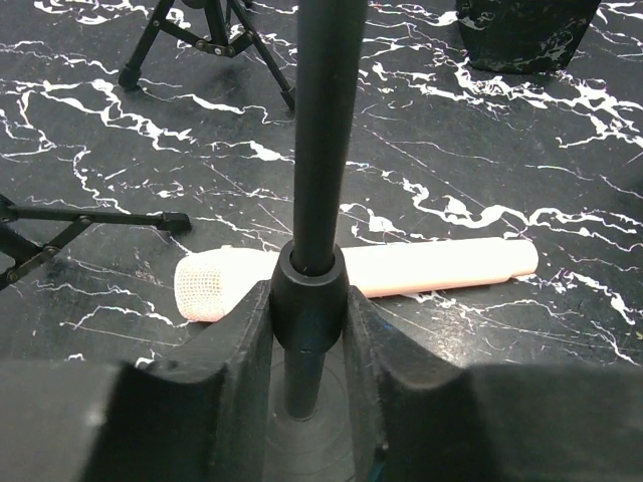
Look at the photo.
Q: Would the microphone need a longer hook than the round joint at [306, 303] to pull it in to the camera?
A: Yes.
Q: Suppose the microphone is slid to the right in the camera's view while the gripper stays still. Relative to the gripper, is the microphone moving toward it or away from it?
A: Toward it.
Q: If the microphone and the round joint were towed in a line straight toward the camera, would the round joint be in front?
A: Yes.
Q: If the camera image were accidentally flipped horizontally once, which side of the gripper would the microphone be on, left or right?
A: Right.
